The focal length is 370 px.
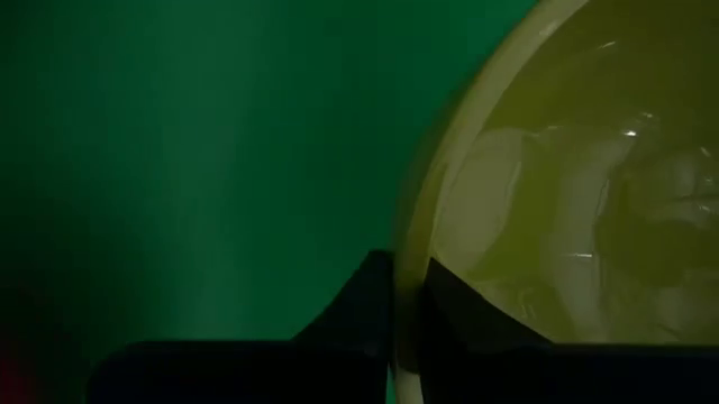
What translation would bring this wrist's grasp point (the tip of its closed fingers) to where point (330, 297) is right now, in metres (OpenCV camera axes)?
(-0.031, 0.050, 0.155)

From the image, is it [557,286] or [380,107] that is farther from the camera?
[380,107]

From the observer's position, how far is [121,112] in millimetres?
216

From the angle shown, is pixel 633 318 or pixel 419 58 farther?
pixel 419 58

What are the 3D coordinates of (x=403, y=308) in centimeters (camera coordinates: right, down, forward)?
(1.1, 2.5, 8.8)

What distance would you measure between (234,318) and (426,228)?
204 mm

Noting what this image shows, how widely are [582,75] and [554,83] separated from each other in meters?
0.011

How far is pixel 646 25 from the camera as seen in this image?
116 mm

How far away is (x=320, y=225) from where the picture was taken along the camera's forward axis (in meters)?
0.256

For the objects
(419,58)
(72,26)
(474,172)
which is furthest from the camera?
(419,58)

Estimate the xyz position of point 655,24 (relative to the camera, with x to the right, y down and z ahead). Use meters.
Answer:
(0.096, -0.058, 0.117)

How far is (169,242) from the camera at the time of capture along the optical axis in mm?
232

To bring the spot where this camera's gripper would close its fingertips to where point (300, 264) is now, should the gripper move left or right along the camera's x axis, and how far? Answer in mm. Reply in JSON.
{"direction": "left", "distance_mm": 52}

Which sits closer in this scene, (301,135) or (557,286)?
(557,286)

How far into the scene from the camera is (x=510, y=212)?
5.33 inches

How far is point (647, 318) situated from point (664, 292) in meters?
0.012

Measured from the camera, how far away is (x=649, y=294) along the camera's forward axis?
0.144 m

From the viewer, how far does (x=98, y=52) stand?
0.209 m

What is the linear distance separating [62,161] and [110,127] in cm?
3.3

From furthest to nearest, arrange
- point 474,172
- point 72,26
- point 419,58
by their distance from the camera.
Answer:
point 419,58, point 72,26, point 474,172

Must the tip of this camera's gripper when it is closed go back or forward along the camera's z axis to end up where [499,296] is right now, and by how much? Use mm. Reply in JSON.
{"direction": "forward", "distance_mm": 28}

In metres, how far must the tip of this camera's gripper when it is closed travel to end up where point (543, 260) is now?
0.068

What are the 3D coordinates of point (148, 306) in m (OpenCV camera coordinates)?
(-0.136, 0.067, 0.233)

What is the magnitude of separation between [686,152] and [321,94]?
192 millimetres

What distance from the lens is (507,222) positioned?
13.6cm

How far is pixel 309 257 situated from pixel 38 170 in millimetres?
168

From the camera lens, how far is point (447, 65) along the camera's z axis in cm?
26.5
